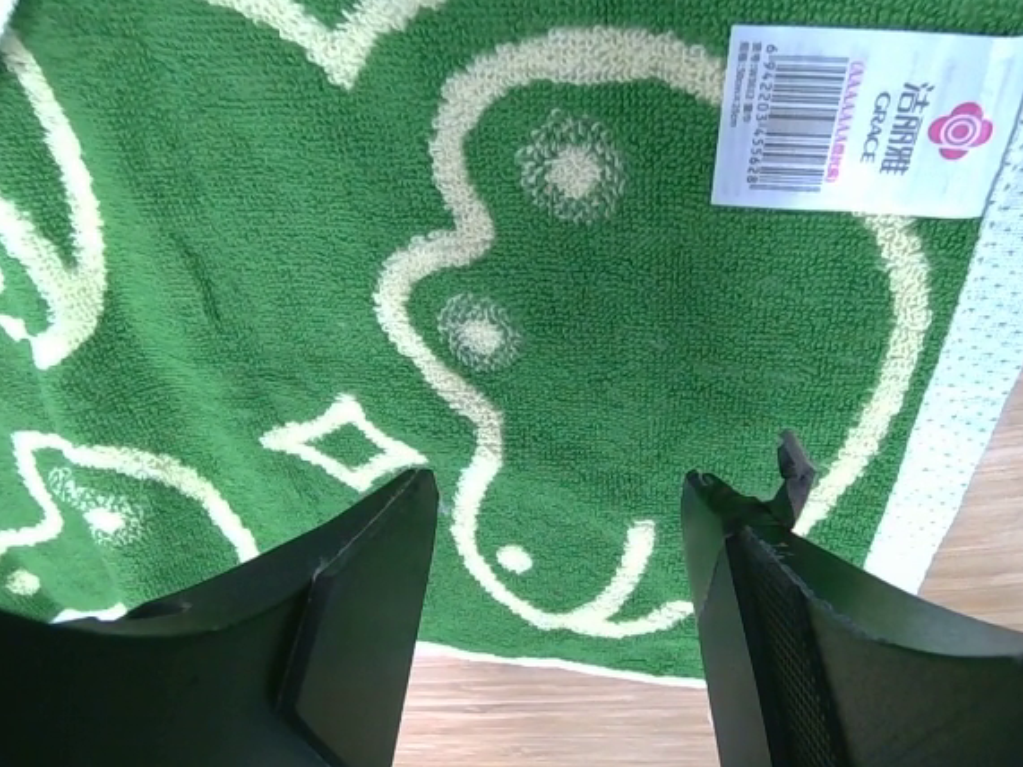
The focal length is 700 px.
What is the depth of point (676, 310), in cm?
15.2
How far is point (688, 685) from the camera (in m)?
0.24
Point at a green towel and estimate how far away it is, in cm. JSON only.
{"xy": [341, 230], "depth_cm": 15.4}
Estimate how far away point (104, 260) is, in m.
0.17
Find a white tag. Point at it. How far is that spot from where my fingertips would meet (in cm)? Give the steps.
Where the fingertips would meet: pixel (555, 485), depth ≈ 14.9 cm
White tag: pixel (842, 119), depth ≈ 12.2 cm
Forward = object depth − fingertip depth = 12.2 − 14.9 = -2.7 cm
Right of the fingertips ≈ 5.1 cm
Down from the fingertips ≈ -6.7 cm
Distance = √(forward² + right² + down²) = √((-2.7)² + 5.1² + (-6.7)²) = 8.8 cm
